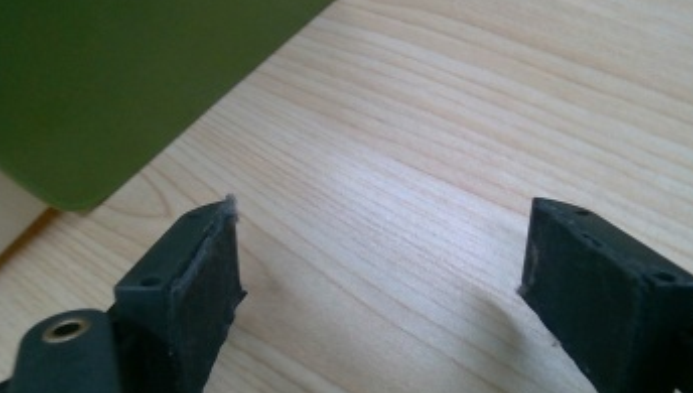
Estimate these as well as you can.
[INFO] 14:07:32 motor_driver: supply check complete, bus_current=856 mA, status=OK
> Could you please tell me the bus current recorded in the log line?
The recorded bus current is 856 mA.
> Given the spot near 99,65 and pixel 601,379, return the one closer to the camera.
pixel 601,379
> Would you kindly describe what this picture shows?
Two black gripper fingers are held apart over a pale wooden surface, with a smooth green object at the upper left.
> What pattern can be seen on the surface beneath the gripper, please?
Light wood grain
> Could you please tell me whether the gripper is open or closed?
The gripper is open.
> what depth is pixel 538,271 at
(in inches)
3.5 inches
